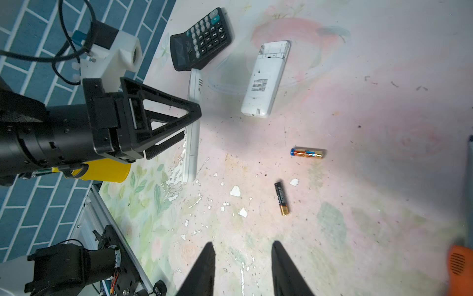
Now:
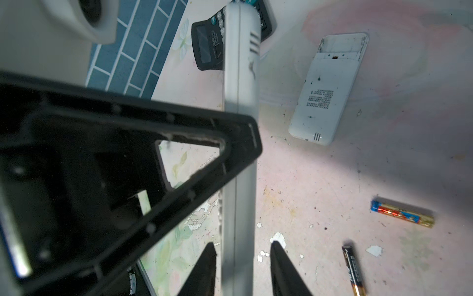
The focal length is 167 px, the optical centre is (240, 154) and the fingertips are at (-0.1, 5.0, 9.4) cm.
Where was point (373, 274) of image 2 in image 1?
[293, 197]
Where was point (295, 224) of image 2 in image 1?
[246, 177]
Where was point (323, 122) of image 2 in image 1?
[262, 100]
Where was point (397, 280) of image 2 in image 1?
[306, 197]
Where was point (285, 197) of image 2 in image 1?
[239, 159]
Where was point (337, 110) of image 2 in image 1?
[270, 91]
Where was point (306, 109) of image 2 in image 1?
[251, 92]
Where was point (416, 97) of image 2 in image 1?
[316, 80]
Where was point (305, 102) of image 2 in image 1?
[251, 88]
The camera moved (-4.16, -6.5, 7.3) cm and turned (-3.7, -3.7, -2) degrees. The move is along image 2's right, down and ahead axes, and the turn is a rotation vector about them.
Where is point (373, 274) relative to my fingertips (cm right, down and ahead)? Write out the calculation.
In image 1: (293, 197)
Lens distortion: small
Corrected for the turn = (293, 197) rotated by (3.7, 3.7, 2) degrees = (303, 189)
Disparity in y = 189 - 274 = -85 px
Pixels from centre = 189 - 154 = 35 px
Depth = (focal length · move down - pixels from centre · move ahead) / disparity = (167 · (-6.5) - 35 · 7.3) / (-85) = (-1085.5 - 255.5) / (-85) = -1341 / (-85) = 15.8 cm
Right of the camera ≈ 12.6 cm
Down from the camera ≈ 10.5 cm
From the fingertips = (right, down, depth) - fingertips = (12.6, 10.5, 15.8) - (-0.1, 5.0, 9.4) = (12.7, 5.5, 6.4) cm
If I closed now, would that point be between the fingertips? no
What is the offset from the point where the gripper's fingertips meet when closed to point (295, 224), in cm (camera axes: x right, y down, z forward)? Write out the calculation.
In image 1: (246, 177)
Lens distortion: small
Corrected for the turn = (246, 177) rotated by (3.7, 3.7, 2) degrees = (256, 167)
Disparity in y = 167 - 224 = -57 px
Pixels from centre = 167 - 154 = 13 px
Depth = (focal length · move down - pixels from centre · move ahead) / disparity = (167 · (-6.5) - 13 · 7.3) / (-57) = (-1085.5 - 94.9) / (-57) = -1180.4 / (-57) = 20.7 cm
Right of the camera ≈ 6.8 cm
Down from the camera ≈ 8.0 cm
From the fingertips = (right, down, depth) - fingertips = (6.8, 8.0, 20.7) - (-0.1, 5.0, 9.4) = (6.9, 3.0, 11.3) cm
If I closed now, would that point be between the fingertips? no
